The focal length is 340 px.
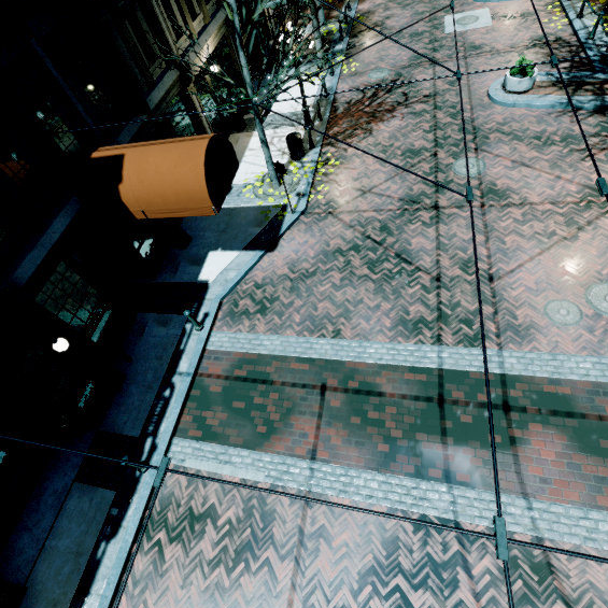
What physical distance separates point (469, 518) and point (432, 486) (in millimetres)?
790

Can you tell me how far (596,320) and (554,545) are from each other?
5.03 m

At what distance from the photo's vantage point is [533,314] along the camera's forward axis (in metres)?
8.57

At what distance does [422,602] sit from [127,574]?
18.7ft

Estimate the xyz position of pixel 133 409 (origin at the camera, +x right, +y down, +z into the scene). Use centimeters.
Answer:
(-461, 287, 904)

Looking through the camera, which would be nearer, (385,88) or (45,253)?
(45,253)

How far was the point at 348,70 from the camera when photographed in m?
17.9

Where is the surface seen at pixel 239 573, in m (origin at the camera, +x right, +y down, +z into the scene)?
(-1.30, 5.39, 6.60)

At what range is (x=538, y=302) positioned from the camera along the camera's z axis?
8.73m

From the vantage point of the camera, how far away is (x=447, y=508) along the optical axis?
6.61 metres

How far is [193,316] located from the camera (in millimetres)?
9749

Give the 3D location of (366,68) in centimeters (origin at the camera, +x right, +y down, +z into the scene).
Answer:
(303, -1153, 1760)

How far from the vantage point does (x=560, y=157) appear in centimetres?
1144

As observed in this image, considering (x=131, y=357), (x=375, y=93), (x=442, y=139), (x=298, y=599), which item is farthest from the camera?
(x=375, y=93)

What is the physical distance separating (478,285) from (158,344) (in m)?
9.14

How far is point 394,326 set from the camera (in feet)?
29.9

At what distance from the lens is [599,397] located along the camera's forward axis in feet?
23.8

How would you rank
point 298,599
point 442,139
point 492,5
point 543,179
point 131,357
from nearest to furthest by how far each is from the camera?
point 298,599 → point 131,357 → point 543,179 → point 442,139 → point 492,5

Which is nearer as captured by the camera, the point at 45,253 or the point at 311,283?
the point at 45,253

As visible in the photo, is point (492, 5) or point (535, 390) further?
point (492, 5)

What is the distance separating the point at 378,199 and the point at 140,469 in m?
10.7

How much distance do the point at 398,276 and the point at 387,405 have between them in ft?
12.6

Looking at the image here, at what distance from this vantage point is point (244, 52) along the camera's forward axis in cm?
988
